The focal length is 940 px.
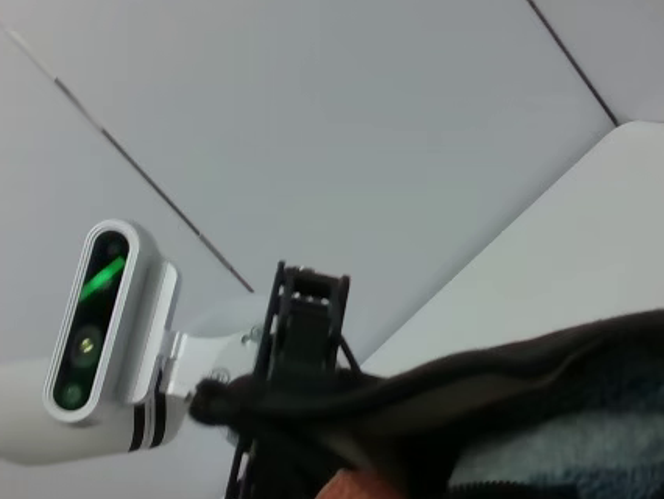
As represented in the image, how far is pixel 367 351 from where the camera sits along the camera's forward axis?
955 millimetres

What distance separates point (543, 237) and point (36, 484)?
52.2 cm

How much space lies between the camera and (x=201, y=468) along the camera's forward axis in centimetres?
93.3

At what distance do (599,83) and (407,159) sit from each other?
211mm

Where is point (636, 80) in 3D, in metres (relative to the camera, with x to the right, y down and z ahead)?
(0.285, -0.158, 0.879)

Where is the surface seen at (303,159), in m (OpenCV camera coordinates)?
(-0.028, -0.086, 0.895)

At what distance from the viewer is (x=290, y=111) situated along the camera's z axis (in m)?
0.88

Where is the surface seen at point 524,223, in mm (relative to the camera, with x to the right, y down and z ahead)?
(191, -26, 937)

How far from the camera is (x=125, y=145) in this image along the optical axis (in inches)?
33.27

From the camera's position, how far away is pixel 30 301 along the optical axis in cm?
84.9

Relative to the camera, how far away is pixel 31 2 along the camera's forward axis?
79.8cm

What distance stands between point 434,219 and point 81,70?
367 mm

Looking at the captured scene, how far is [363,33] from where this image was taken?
0.89m

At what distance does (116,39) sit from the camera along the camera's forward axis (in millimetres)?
824

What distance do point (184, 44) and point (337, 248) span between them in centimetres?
24.4

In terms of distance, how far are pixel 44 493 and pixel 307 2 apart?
20.31 inches

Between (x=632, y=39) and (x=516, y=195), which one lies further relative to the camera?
(x=516, y=195)

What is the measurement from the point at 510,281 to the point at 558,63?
0.24 m

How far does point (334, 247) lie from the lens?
3.029ft
